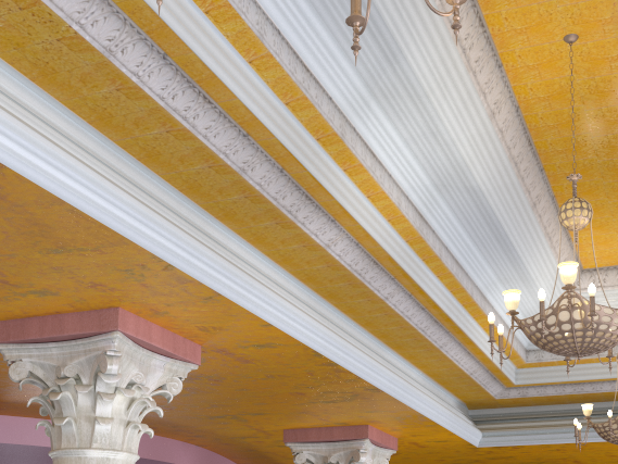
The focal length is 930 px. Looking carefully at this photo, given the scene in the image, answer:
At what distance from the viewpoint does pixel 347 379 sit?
26.2 feet

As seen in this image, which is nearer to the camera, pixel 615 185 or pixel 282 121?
pixel 282 121

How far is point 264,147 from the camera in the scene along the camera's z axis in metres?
5.44

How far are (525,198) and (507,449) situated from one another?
488cm

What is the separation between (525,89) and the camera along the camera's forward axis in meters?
6.89

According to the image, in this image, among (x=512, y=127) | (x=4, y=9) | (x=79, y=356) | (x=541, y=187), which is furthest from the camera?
(x=541, y=187)

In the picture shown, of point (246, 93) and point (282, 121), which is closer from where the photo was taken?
point (246, 93)

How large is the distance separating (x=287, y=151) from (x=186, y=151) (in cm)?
58

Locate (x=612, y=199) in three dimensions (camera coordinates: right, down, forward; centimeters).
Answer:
(273, -28, 859)

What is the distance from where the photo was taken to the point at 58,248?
201 inches

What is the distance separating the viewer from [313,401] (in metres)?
8.93

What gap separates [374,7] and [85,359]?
9.45 ft

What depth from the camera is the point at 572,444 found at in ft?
37.2

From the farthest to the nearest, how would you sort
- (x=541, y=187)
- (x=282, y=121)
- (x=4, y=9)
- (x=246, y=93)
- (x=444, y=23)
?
(x=541, y=187)
(x=444, y=23)
(x=282, y=121)
(x=246, y=93)
(x=4, y=9)

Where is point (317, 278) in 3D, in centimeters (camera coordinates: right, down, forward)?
(7, 36, 722)

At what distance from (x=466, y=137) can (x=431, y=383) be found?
4606mm

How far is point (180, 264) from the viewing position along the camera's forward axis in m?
5.35

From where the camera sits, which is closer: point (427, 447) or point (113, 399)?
point (113, 399)

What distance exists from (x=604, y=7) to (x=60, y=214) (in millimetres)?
3490

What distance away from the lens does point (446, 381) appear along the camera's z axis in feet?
34.6

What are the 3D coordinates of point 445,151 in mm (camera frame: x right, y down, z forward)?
(948, -532, 6689)

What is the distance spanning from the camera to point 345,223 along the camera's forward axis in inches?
254

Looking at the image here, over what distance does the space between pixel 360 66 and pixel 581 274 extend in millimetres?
5572
